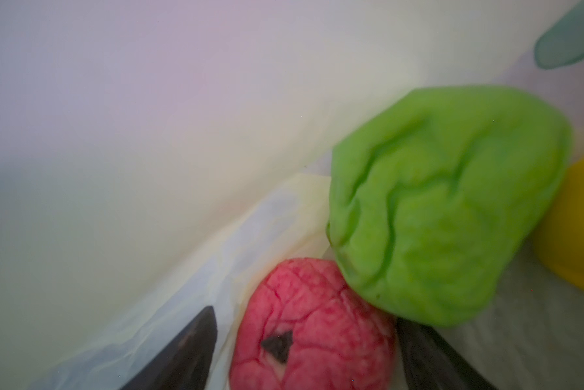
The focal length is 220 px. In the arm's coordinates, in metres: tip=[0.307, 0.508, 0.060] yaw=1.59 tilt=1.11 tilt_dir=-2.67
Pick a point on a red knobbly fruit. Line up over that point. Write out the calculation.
Red knobbly fruit: pixel (312, 340)
Going straight down, the gripper lands at: (302, 317)
Offset right in the picture ≈ 0.017 m
Offset up in the picture ≈ -0.005 m
Picture right, in the arm's axes = (cos(yaw), sin(yaw)) = (cos(1.59), sin(1.59)) = (-0.019, 1.000)
Picture up, in the arm's axes = (-sin(yaw), cos(yaw)) = (-1.000, -0.019)
Move = offset right · picture right + offset up · picture up = 0.017 · (-0.019, 1.000) + (-0.005) · (-1.000, -0.019) = (0.005, 0.017) m
Goal = tip + move = (0.307, 0.508) + (0.005, 0.017) = (0.312, 0.525) m
Distance to move = √(0.005² + 0.017²) = 0.018 m
Already lined up (within 0.02 m)? 0.018 < 0.02, so yes
